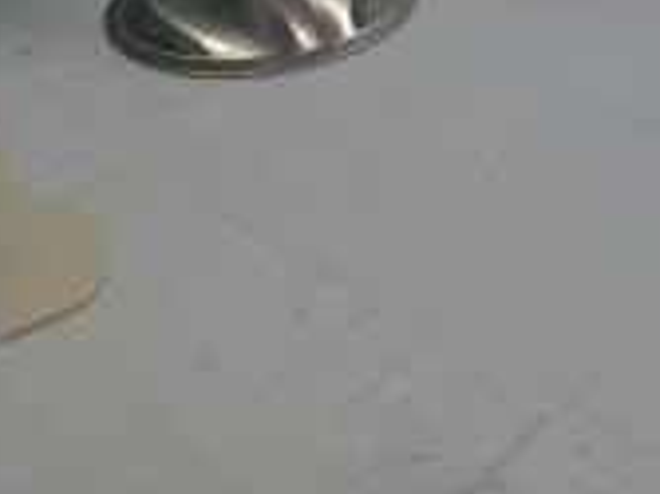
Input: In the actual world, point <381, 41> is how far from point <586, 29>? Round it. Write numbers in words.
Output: eight centimetres
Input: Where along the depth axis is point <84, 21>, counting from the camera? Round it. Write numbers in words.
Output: forty-one centimetres
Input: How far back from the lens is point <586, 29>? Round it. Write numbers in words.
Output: thirty-seven centimetres
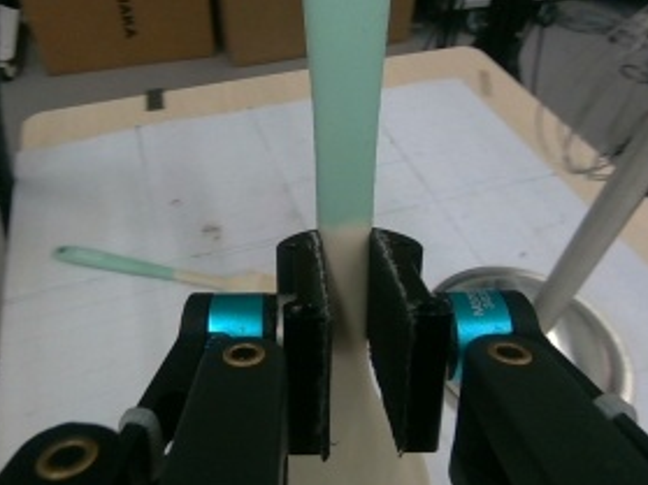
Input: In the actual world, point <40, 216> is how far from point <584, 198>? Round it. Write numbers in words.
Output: forty-nine centimetres
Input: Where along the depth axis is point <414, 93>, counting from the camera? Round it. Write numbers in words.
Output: fifty-nine centimetres
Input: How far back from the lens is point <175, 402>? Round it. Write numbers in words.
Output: seven centimetres
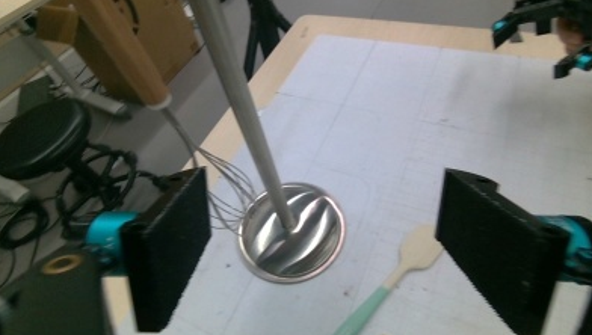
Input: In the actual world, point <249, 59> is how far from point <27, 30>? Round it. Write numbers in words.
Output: one hundred one centimetres
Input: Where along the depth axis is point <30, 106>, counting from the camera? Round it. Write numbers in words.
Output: one hundred seventy-nine centimetres
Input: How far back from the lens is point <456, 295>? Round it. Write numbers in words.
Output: thirty-six centimetres
